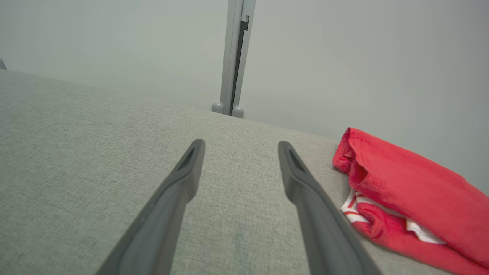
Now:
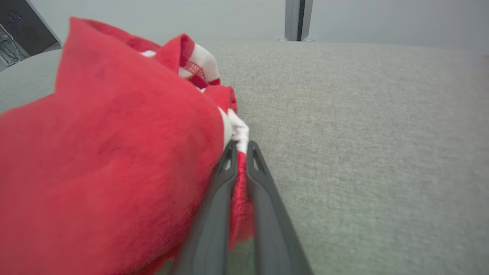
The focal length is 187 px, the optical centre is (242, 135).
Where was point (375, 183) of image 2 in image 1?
[204, 232]
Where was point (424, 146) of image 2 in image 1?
[251, 208]
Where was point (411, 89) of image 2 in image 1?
[265, 165]
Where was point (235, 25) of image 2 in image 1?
[181, 84]
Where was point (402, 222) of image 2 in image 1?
[209, 263]
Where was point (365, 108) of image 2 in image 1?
[226, 175]
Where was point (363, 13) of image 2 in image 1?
[279, 98]
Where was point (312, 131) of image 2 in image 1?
hidden
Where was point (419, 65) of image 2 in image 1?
hidden
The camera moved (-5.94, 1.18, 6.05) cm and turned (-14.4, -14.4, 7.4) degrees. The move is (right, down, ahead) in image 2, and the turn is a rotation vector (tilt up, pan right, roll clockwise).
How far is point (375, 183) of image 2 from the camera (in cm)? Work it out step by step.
In image 1: (204, 232)
Lens distortion: small
Corrected for the turn = (204, 232) rotated by (14.4, 14.4, -7.4) degrees = (262, 178)
Shift in x = 262 - 375 = -113 px
Pixels from centre = 262 - 242 = 20 px
Depth = (focal length * move right - pixels from centre * move ahead) / shift = (187 * (-5.94) - 20 * 6.05) / (-113) = (-1110.78 - 121) / (-113) = -1231.78 / (-113) = 10.9 cm
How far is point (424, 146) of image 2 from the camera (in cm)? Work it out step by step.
In image 1: (251, 208)
Lens distortion: too large to triangulate
Estimated depth: about 11.6 cm
